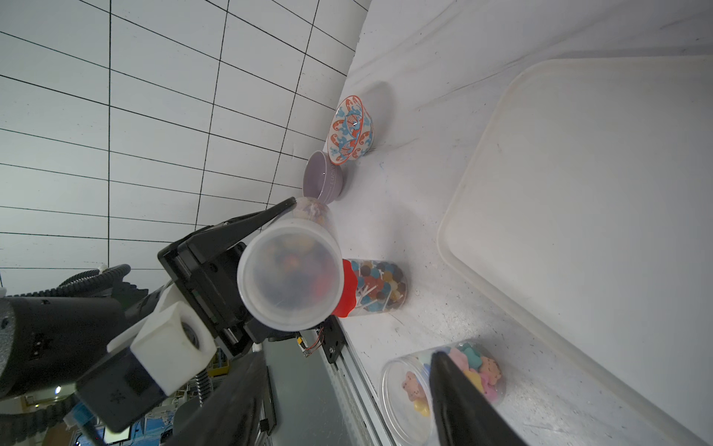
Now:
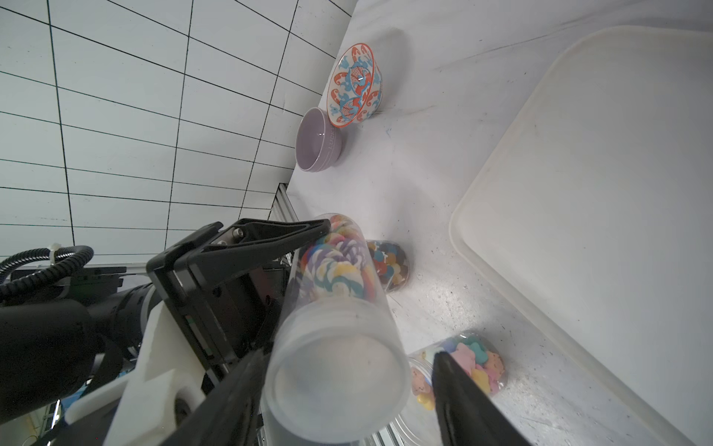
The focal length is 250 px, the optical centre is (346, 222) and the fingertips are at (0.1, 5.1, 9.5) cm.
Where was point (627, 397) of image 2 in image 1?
[617, 387]
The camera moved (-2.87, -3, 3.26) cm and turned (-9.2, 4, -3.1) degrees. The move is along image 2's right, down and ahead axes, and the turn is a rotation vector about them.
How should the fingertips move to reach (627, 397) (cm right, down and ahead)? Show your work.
Match in image 1: (617, 387)
Lens distortion: small
Without the rotation = (617, 387) rotated by (9.2, -4, 3.1) degrees = (555, 338)
Shift in x = 555 - 627 = -72 px
Pixels from centre = 555 - 346 = 209 px
Depth = (focal length * move right - pixels from centre * move ahead) / shift = (250 * (-2.87) - 209 * 3.26) / (-72) = (-717.5 - 681.34) / (-72) = -1398.84 / (-72) = 19.4 cm
Right of the camera: about 21.9 cm
Down from the camera: about 12.7 cm
From the fingertips = (right, down, depth) - fingertips = (21.9, 12.7, 19.4) - (0.1, 5.1, 9.5) = (21.8, 7.6, 9.9) cm
Would closing now pinch that exact spot? no
